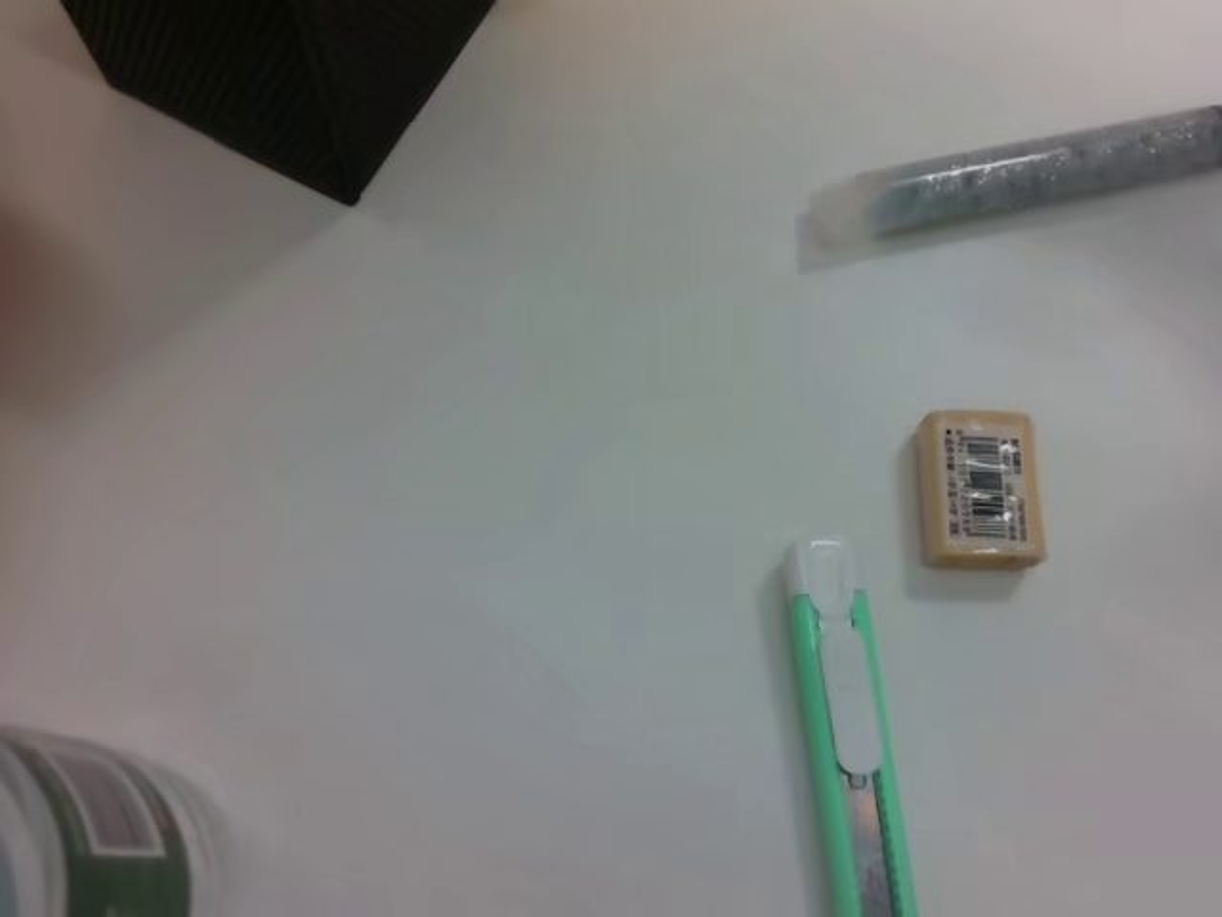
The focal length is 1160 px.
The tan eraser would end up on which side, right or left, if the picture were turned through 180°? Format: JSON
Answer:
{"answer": "left"}
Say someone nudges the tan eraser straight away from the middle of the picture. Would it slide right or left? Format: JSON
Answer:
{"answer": "right"}
